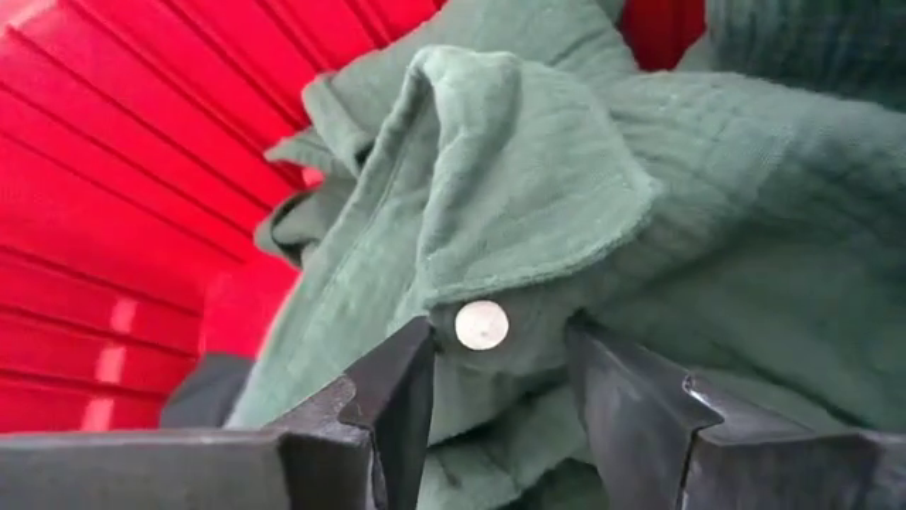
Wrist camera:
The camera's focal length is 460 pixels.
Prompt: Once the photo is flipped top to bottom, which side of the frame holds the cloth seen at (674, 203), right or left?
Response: Right

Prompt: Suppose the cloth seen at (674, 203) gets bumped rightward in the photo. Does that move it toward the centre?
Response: No

